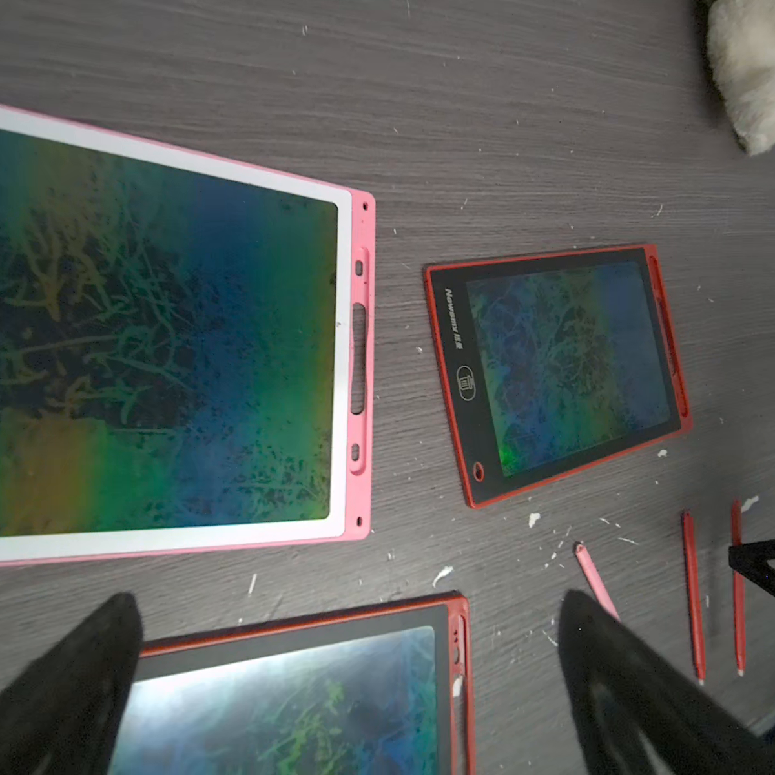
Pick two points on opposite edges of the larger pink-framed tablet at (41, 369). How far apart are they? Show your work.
True span ≈ 19.0 cm
Edges: (41, 115), (41, 561)
Span in pixels = 561 - 115 = 446 px
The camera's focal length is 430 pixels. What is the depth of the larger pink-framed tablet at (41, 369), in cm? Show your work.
Distance from the camera = focal length * true span / span in pixels = 430 * 19.0 / 446 = 18.3 cm
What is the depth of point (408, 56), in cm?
28.7
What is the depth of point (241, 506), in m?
0.217
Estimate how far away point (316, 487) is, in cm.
23.2
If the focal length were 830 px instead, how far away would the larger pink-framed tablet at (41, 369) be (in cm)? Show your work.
Distance from the camera = focal length * true span / span in pixels = 830 * 19.0 / 446 = 35.4 cm
